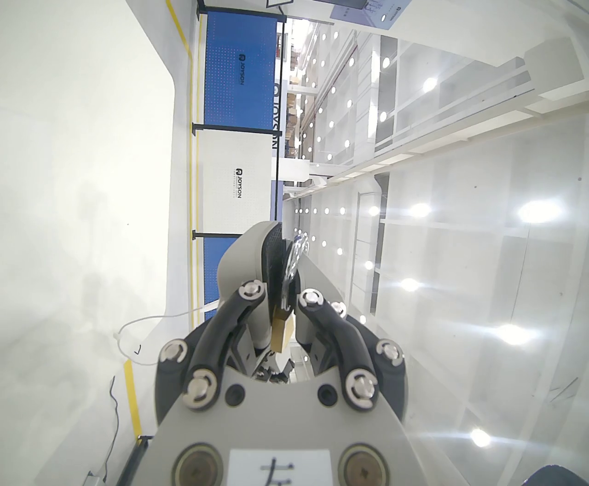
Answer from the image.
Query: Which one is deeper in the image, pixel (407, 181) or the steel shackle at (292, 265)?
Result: pixel (407, 181)
